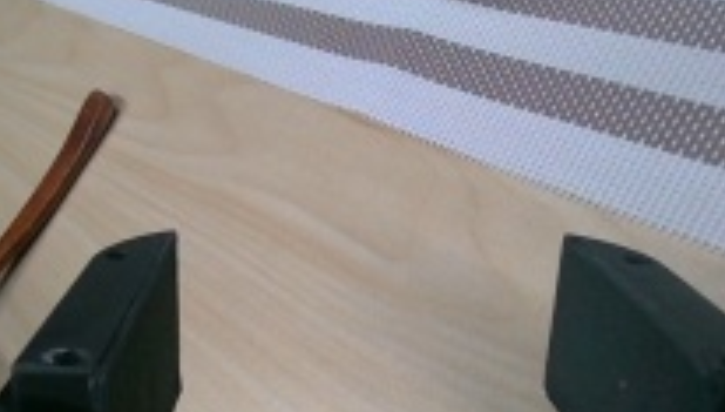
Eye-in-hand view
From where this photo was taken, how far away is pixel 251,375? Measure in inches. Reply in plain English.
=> Seen from the camera, pixel 251,375 lies at a depth of 7.3 in.
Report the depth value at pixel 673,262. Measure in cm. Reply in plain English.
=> From the lens, pixel 673,262 is about 14.5 cm away.
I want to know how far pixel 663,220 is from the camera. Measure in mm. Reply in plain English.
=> Pixel 663,220 is at a depth of 149 mm.
